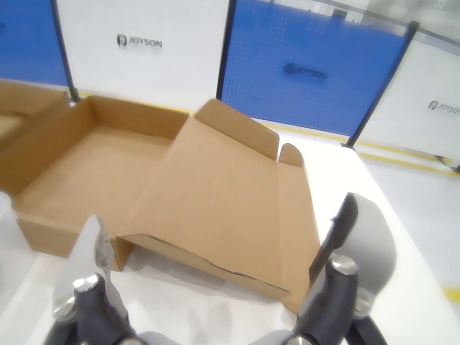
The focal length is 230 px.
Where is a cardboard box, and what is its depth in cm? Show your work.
Pixel: (200, 190)
Edges: (8, 147), (314, 219)
Size in pixels = √((314 - 8)² + (219 - 147)²) = 314 px
Real size ≈ 48.7 cm
Depth = focal length × real size / size in pixels = 230 × 48.7 / 314 = 35.7 cm
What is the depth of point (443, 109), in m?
2.267
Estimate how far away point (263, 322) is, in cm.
25.9
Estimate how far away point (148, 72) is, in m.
2.150
